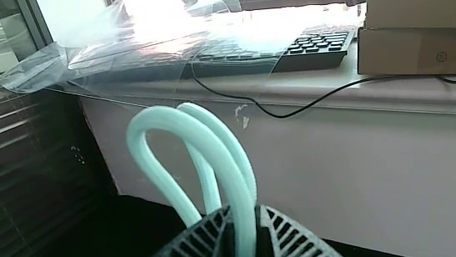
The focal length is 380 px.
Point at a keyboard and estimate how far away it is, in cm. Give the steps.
Position in the image: (315, 50)
Edge pixels: (113, 70), (347, 46)
Size in the image = √((347 - 113)² + (70 - 46)²) = 235 px
Real size ≈ 29.8 cm
Distance = focal length · real size / size in the image = 380 · 29.8 / 235 = 48.2 cm
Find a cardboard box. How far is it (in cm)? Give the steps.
Position in the image: (388, 52)
Edge pixels: (445, 29), (445, 73)
Size in the image = 73 - 29 = 44 px
Real size ≈ 4.3 cm
Distance = focal length · real size / size in the image = 380 · 4.3 / 44 = 37.1 cm
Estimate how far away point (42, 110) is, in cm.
63.1
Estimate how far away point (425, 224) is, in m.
0.470
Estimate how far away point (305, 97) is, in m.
0.424
